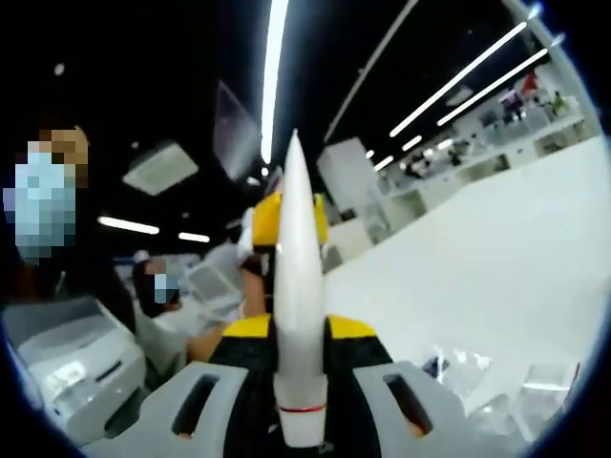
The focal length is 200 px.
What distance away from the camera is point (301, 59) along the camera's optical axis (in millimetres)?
1999

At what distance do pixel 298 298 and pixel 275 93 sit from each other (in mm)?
2577

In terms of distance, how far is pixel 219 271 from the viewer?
4.558 feet

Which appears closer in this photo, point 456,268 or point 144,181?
point 456,268

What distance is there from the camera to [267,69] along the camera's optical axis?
1589 millimetres

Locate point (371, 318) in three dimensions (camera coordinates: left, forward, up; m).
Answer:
(-0.097, 0.255, -0.126)

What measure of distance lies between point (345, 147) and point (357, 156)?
1.255 ft

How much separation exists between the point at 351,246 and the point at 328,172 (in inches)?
131.61

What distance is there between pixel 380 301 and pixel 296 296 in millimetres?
239

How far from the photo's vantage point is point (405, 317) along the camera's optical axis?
21.3 cm

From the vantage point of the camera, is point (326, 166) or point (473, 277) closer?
point (473, 277)

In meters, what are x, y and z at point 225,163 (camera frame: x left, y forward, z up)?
(0.481, 1.156, 0.406)

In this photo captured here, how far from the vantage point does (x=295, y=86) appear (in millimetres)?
2520

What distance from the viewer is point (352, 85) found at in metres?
2.650

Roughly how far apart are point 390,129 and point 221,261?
206.53 inches

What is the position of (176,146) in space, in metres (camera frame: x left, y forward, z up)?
(1.539, 1.971, 1.001)

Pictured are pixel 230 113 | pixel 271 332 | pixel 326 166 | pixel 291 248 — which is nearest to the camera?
pixel 271 332

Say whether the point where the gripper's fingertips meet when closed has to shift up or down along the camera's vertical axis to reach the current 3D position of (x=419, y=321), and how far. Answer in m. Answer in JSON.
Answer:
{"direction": "down", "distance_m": 0.051}

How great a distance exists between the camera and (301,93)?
2.713 metres

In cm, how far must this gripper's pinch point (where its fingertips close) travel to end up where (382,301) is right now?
20.4

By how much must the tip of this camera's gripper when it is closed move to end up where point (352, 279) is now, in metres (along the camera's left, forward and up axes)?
(-0.107, 0.339, -0.065)

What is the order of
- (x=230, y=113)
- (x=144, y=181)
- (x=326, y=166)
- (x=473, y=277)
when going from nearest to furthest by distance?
(x=473, y=277) < (x=230, y=113) < (x=144, y=181) < (x=326, y=166)

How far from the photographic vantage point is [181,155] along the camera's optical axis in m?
2.176

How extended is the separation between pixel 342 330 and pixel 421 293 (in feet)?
0.714

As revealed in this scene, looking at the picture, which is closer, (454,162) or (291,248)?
(291,248)

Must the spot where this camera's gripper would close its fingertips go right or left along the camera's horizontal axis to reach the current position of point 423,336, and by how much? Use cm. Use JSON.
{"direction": "right", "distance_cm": 11.2}

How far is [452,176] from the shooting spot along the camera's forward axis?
207.6 cm
